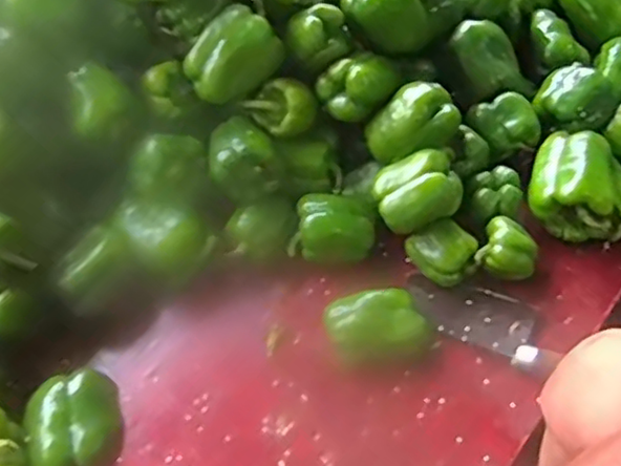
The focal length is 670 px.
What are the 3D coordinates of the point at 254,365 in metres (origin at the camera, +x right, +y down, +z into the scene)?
(-0.052, 0.125, 0.634)

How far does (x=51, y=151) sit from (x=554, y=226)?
49.7cm

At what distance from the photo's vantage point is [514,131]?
700 mm

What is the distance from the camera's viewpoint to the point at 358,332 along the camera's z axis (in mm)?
604

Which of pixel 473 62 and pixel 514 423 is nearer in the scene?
pixel 514 423

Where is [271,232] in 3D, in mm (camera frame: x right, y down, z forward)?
(-38, 0, 674)

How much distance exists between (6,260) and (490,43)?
0.525 metres

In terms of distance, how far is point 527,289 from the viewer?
2.134ft

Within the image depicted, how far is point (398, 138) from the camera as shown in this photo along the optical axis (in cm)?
65.5

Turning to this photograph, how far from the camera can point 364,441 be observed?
584 mm

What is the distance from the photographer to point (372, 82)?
65.3 centimetres

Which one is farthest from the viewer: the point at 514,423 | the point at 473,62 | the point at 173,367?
the point at 473,62

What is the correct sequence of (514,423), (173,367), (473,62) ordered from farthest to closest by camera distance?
(473,62), (173,367), (514,423)

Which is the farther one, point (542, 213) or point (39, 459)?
point (542, 213)

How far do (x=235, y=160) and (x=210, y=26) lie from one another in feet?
0.415

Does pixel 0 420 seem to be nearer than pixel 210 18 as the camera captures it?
Yes

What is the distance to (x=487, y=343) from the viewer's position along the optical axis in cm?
61.7

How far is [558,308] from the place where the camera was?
0.637 meters

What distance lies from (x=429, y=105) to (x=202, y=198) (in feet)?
0.776

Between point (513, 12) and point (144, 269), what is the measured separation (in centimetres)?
52.2

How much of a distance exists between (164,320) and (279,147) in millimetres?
206

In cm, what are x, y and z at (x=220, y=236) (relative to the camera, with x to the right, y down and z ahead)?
(-8.5, 0.4, 66.0)

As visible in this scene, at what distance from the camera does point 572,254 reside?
67.8cm
